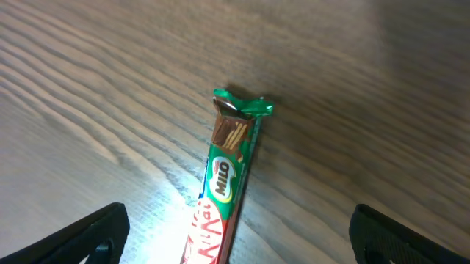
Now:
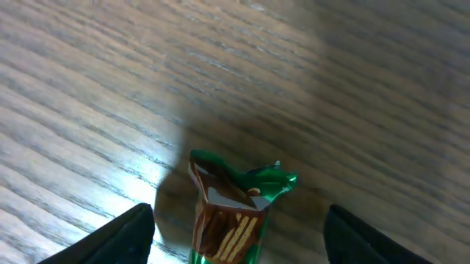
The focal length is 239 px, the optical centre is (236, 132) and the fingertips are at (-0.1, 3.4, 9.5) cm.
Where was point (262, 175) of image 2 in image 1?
[251, 104]
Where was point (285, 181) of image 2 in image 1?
[265, 107]
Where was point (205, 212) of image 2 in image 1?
[219, 119]
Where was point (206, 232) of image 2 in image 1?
[219, 131]
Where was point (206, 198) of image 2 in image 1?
[220, 113]
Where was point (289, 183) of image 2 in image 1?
[267, 110]
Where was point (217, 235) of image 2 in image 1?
[224, 134]
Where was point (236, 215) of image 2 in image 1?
[235, 122]
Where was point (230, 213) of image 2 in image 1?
[232, 121]
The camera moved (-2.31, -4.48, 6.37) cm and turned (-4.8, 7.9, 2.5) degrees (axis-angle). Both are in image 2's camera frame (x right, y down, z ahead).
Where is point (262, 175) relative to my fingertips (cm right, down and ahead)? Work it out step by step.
Match in image 1: (251, 104)
Lens distortion: small
Without the rotation = (251, 104) rotated by (4.8, -7.9, -2.5) degrees = (216, 83)
Shift in y = 83 - 175 = -92 px
Pixels from centre = 83 - 132 = -49 px
Depth = (focal length * move down - pixels from centre * move ahead) / shift = (239 * (-4.48) - (-49) * 6.37) / (-92) = (-1070.72 - (-312.13)) / (-92) = -758.59 / (-92) = 8.2 cm
Right of the camera = (x - centre x) * depth / focal length = (262 - 236) * 8.2 / 239 = 0.9 cm
Down from the camera = (y - centre y) * depth / focal length = (175 - 132) * 8.2 / 239 = 1.5 cm
From the fingertips = (right, down, depth) - fingertips = (0.9, 1.5, 8.2) - (-0.1, 3.4, 9.5) = (1.0, -1.9, -1.3) cm
Between the fingers? no
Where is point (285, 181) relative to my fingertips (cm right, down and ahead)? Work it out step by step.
Match in image 1: (265, 107)
Lens distortion: small
Without the rotation = (265, 107) rotated by (4.8, -7.9, -2.5) degrees = (230, 86)
Shift in y = 86 - 181 = -95 px
Pixels from centre = 86 - 132 = -46 px
Depth = (focal length * move down - pixels from centre * move ahead) / shift = (239 * (-4.48) - (-46) * 6.37) / (-95) = (-1070.72 - (-293.02)) / (-95) = -777.7 / (-95) = 8.2 cm
Right of the camera = (x - centre x) * depth / focal length = (285 - 236) * 8.2 / 239 = 1.7 cm
Down from the camera = (y - centre y) * depth / focal length = (181 - 132) * 8.2 / 239 = 1.7 cm
From the fingertips = (right, down, depth) - fingertips = (1.7, 1.7, 8.2) - (-0.1, 3.4, 9.5) = (1.8, -1.7, -1.3) cm
Between the fingers? no
